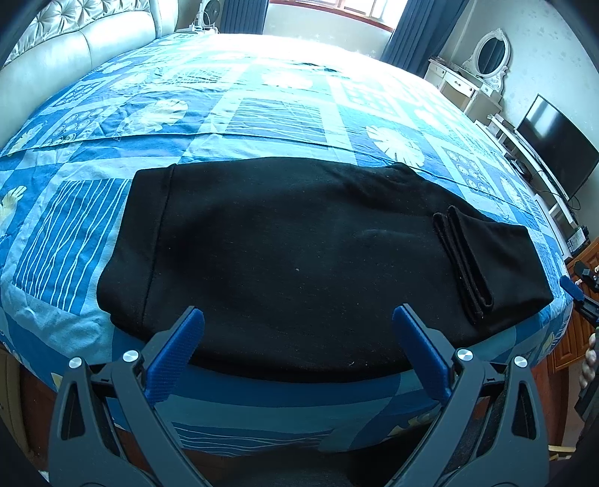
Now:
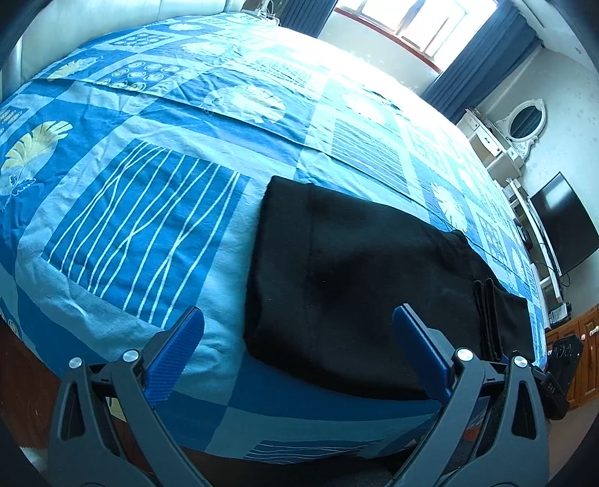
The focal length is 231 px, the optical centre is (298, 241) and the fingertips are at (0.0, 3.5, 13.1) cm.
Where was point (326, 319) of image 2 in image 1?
[177, 285]
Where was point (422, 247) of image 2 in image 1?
[318, 186]
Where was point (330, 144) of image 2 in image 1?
[226, 123]
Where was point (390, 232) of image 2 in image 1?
[261, 181]
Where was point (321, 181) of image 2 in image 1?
[203, 160]
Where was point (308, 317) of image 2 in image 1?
[152, 284]
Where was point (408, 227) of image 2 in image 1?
[295, 171]
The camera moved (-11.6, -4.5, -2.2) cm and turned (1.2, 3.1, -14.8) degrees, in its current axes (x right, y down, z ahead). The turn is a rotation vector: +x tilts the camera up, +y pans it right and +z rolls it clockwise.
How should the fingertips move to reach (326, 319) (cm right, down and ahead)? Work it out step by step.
Same point in image 1: (177, 285)
Lens distortion: too large to triangulate
Depth by eye ≈ 14.9 cm
Right of the camera ≈ 1.9 cm
Down from the camera ≈ 5.2 cm
From the fingertips = (right, down, depth) - fingertips = (1.9, 5.2, 14.9) - (0.0, 3.5, 13.1) = (1.9, 1.7, 1.8) cm
Would closing now pinch that exact spot? no
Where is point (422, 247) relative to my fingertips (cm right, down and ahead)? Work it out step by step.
Same point in image 1: (318, 186)
Lens distortion: too large to triangulate
Depth by eye ≈ 22.2 cm
Right of the camera ≈ 13.3 cm
Down from the camera ≈ 0.5 cm
From the fingertips = (right, down, depth) - fingertips = (13.3, 0.5, 22.2) - (0.0, 3.5, 13.1) = (13.3, -3.0, 9.1) cm
Would closing now pinch that exact spot? no
